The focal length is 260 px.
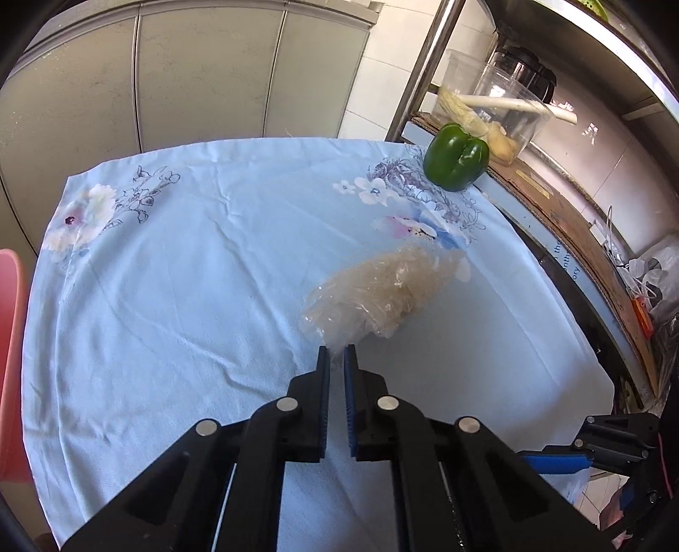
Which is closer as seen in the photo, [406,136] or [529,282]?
[529,282]

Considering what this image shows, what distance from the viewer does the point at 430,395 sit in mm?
140

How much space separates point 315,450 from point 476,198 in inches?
14.16

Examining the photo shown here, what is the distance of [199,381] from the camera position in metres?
0.11

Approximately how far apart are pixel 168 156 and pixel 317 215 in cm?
16.7

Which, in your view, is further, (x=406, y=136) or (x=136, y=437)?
(x=406, y=136)

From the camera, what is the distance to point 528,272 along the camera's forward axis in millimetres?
251

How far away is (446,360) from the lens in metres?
0.16

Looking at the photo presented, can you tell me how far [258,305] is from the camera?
5.76 inches

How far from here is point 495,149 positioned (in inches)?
14.85

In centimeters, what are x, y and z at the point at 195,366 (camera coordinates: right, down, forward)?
(-7.3, 4.0, 11.6)

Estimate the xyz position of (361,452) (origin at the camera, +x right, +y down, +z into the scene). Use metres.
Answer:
(0.007, 0.048, 0.066)

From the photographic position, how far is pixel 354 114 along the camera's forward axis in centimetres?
87.1

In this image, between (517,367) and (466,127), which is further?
(466,127)

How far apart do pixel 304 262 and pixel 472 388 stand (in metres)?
0.14

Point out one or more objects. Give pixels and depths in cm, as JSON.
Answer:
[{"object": "crumpled plastic wrap", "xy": [382, 292], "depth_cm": 13.3}]

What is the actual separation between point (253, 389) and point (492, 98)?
58.2 centimetres

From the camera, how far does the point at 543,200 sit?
347 mm
